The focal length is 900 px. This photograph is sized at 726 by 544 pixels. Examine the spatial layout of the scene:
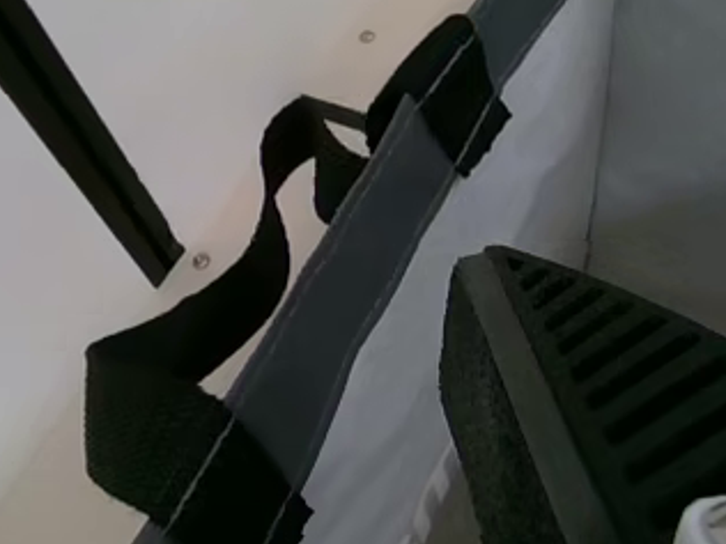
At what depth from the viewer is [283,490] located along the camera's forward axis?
19.0 centimetres

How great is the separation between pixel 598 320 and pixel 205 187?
0.607 metres

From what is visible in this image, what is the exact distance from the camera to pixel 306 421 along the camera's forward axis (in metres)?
0.197

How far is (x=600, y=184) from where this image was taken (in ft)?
1.162

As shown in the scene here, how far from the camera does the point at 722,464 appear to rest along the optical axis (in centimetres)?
8.4

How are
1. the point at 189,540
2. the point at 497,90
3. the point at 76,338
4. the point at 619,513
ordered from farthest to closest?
the point at 76,338, the point at 497,90, the point at 189,540, the point at 619,513

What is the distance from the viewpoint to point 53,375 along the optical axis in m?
0.620

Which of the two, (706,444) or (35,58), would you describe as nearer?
(706,444)

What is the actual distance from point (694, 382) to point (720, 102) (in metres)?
0.216

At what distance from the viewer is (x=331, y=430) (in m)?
0.208

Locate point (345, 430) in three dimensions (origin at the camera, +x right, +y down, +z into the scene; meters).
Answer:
(-0.005, 0.037, 0.216)

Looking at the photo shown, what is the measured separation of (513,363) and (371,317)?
114 millimetres

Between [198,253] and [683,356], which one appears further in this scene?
[198,253]

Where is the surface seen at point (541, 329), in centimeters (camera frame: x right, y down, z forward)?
(1.9, 0.6, 10.4)

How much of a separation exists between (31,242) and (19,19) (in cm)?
14.6

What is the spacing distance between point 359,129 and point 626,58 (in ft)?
1.475

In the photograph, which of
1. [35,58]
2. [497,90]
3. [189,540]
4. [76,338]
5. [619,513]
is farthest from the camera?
[76,338]

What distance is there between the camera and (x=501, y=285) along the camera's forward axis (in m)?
0.112

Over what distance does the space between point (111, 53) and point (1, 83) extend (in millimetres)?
85

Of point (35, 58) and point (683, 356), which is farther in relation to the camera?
point (35, 58)

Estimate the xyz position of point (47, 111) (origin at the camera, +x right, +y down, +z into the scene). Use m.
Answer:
(-0.193, -0.098, 0.525)

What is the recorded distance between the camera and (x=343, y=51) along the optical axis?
780 mm

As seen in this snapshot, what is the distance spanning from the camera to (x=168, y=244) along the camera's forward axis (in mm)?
674
